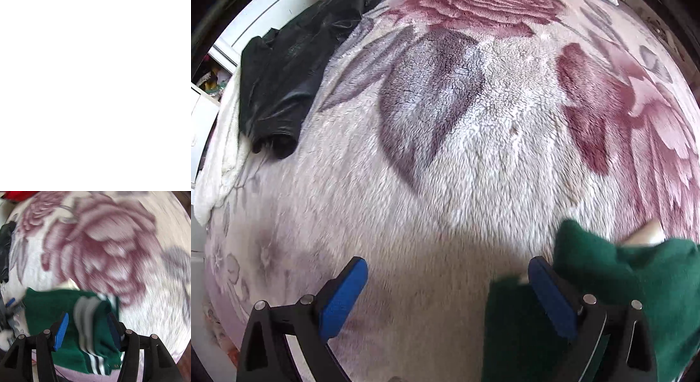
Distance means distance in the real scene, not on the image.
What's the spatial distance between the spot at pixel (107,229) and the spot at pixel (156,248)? Approximately 18.7 cm.
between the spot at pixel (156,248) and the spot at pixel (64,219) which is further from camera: The spot at pixel (64,219).
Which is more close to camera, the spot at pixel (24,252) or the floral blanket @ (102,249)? The floral blanket @ (102,249).
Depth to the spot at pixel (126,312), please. Approximately 27.6 cm.
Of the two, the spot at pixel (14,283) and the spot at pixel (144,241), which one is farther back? The spot at pixel (14,283).
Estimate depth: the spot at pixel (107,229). Approximately 27.2 cm.
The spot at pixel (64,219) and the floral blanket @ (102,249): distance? Approximately 23.1 cm.
